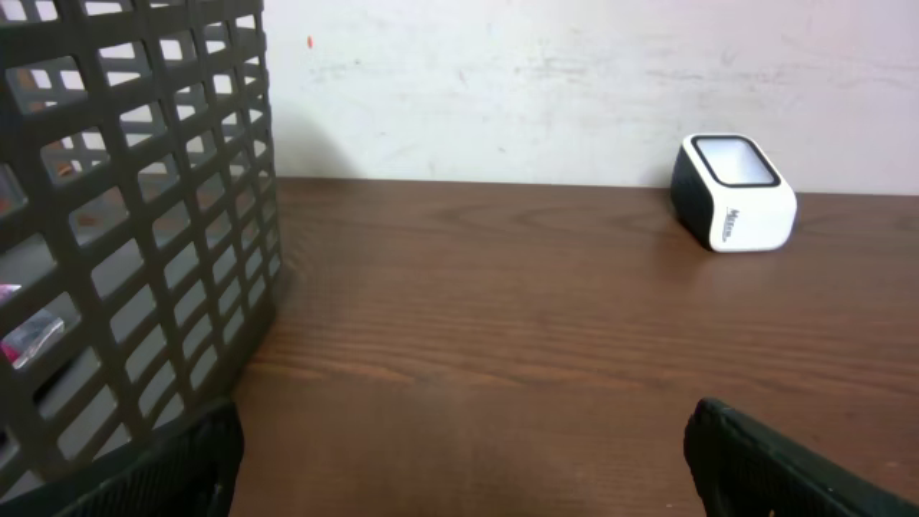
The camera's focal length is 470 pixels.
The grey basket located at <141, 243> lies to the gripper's left.
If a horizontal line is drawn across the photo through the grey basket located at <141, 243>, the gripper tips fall below it.
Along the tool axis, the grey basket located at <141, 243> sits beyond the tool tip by 102 millimeters.
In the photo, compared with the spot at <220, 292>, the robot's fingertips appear lower.
